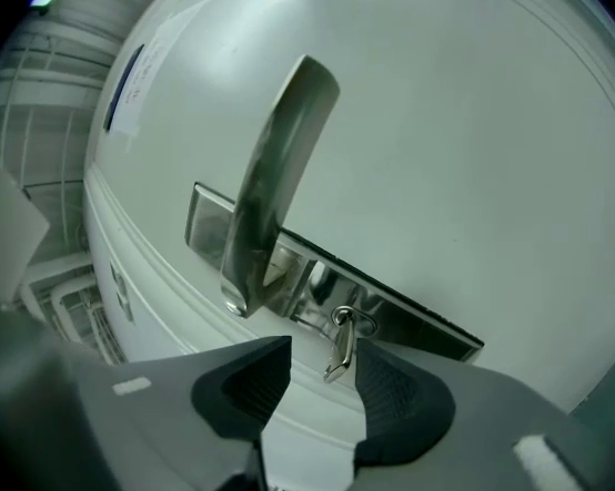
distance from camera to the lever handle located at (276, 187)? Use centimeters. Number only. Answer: 6.6
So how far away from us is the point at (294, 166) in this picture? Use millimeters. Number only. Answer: 67
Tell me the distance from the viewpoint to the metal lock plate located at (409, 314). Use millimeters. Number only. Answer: 115
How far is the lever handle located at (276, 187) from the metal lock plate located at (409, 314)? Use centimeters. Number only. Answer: 13.3
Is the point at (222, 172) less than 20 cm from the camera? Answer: Yes
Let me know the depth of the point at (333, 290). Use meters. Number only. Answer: 0.130
